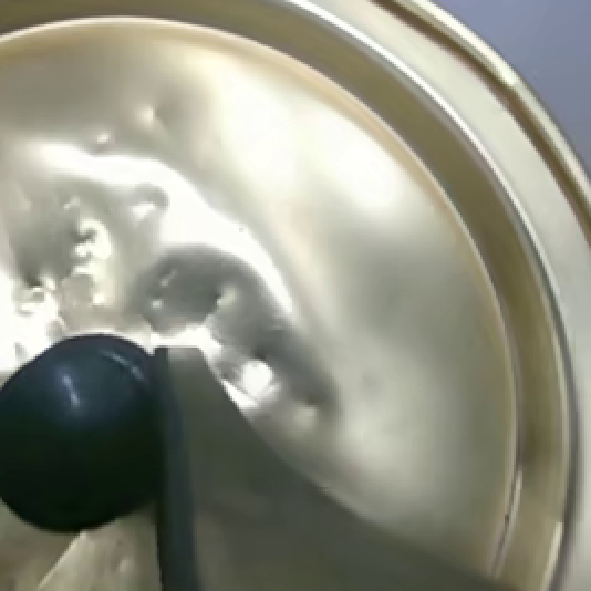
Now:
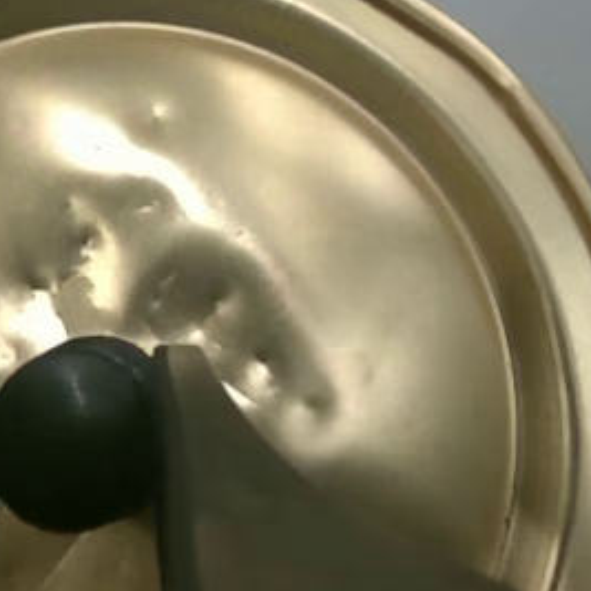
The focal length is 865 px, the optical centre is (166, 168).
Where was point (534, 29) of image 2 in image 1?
out of view
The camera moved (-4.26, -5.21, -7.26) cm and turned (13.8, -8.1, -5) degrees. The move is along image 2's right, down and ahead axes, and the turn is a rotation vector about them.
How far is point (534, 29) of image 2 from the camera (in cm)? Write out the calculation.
Same point in image 1: out of view, so can't triangulate
Depth by eye ≈ 35.2 cm
